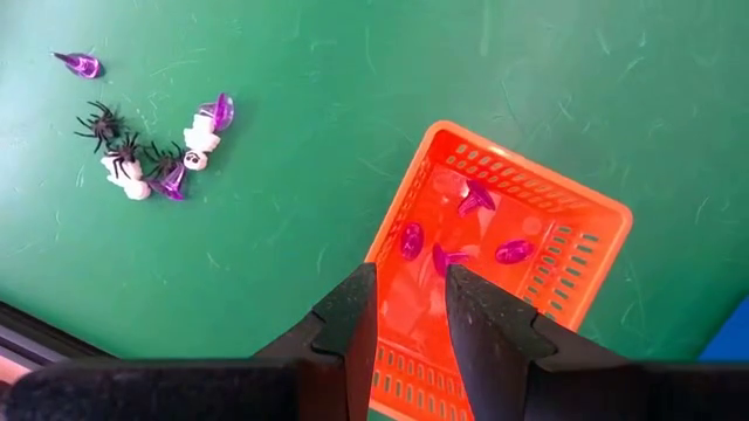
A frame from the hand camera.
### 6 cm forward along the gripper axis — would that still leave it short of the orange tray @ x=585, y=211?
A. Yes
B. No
A

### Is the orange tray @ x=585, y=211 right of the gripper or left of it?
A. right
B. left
A

